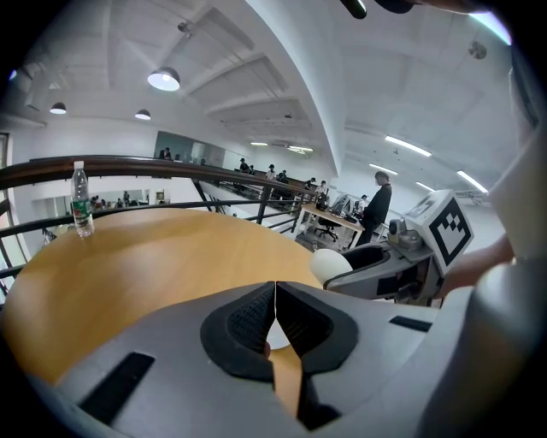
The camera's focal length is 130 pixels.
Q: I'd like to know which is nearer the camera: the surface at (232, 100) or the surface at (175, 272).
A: surface at (175, 272)
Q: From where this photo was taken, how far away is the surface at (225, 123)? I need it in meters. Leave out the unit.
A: 5.22
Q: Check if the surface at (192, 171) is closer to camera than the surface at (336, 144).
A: Yep
